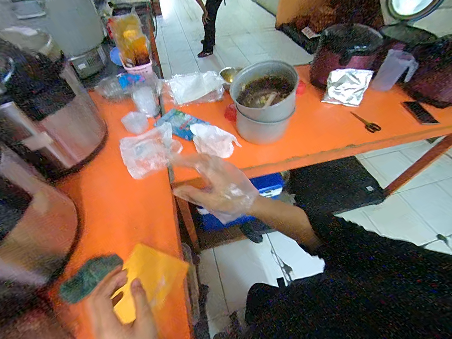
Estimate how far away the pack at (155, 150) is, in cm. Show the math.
Opposite edges: (125, 166), (179, 141)
Real size ≈ 23.3 cm
Size in the image = √((179 − 125)² + (166 − 141)²) = 60 px
Focal length ≈ 200 px
Distance from the camera = focal length × real size / size in the image = 200 × 23.3 / 60 = 77.7 cm
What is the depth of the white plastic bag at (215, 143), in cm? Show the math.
Opposite edges: (193, 135), (241, 146)
Real size ≈ 19.5 cm
Size in the image = √((241 − 193)² + (146 − 135)²) = 49 px
Distance from the camera = focal length × real size / size in the image = 200 × 19.5 / 49 = 79.6 cm
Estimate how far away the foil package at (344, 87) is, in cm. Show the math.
Opposite edges: (321, 101), (373, 71)
Real size ≈ 28.7 cm
Size in the image = √((373 − 321)² + (101 − 71)²) = 60 px
Distance from the camera = focal length × real size / size in the image = 200 × 28.7 / 60 = 95.7 cm
